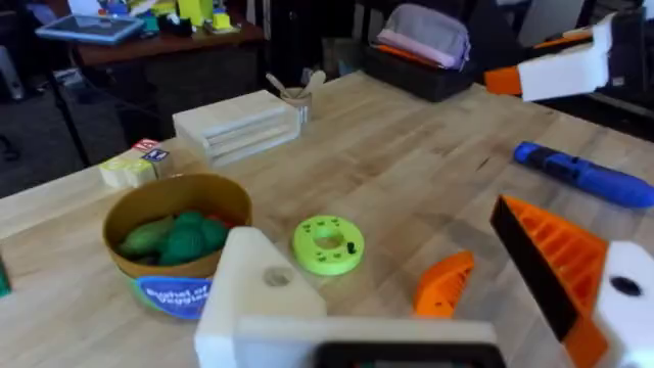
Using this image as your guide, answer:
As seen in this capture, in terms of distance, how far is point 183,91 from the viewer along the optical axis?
253.9 centimetres

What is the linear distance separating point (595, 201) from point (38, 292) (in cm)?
76.1

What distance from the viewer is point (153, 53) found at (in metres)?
1.36

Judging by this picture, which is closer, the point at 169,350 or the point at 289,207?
the point at 169,350

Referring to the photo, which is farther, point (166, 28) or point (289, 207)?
point (166, 28)

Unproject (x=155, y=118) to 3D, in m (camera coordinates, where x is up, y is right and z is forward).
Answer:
(0.297, -0.717, 1.586)

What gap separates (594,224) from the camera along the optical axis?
0.54m

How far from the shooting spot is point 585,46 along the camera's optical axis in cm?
32.0

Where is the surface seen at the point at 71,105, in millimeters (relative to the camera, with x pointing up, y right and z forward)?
(538, -1661, 2441)

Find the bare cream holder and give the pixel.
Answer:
(255,291)

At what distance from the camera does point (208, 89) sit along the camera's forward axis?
259.6 cm

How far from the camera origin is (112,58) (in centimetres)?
128.2

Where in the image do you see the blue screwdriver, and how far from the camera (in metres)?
[582,175], 0.592 metres

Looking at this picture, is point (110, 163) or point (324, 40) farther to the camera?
point (324, 40)

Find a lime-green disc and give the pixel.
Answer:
(327, 243)

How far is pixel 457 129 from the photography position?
0.75 metres

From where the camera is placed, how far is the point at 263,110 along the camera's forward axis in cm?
65.8

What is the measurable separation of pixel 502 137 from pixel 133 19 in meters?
1.45

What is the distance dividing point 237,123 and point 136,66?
1025 mm

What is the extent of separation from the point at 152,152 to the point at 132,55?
3.106 ft
